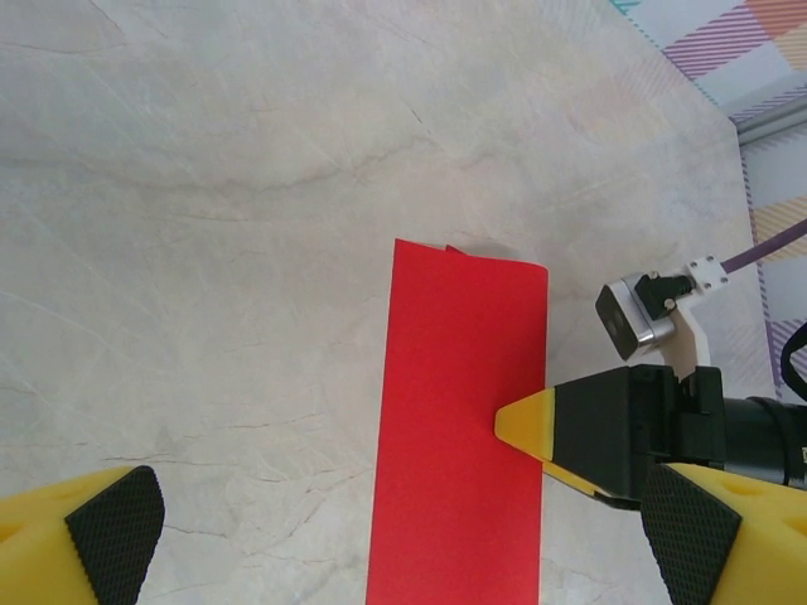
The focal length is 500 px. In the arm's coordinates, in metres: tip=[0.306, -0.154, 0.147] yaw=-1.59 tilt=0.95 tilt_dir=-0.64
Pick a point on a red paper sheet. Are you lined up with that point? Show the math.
Red paper sheet: pixel (455, 538)
Spot straight below the gripper: (186, 466)
Error right in the image ≈ 0.133 m
Error up in the image ≈ -0.039 m
Image right, in the arm's axes = (cos(yaw), sin(yaw)) = (cos(-1.59), sin(-1.59)) = (-0.019, -1.000)
Image up, in the arm's axes = (-sin(yaw), cos(yaw)) = (1.000, -0.019)
Move = error right · image right + error up · image up = 0.133 · (-0.019, -1.000) + (-0.039) · (1.000, -0.019) = (-0.042, -0.132) m
Target = tip + move = (0.306, -0.154) + (-0.042, -0.132) = (0.264, -0.286) m
Length of the move = √((-0.042)² + (-0.132)²) = 0.139 m
Lined up (within 0.02 m)? 0.139 ≥ 0.02, so no
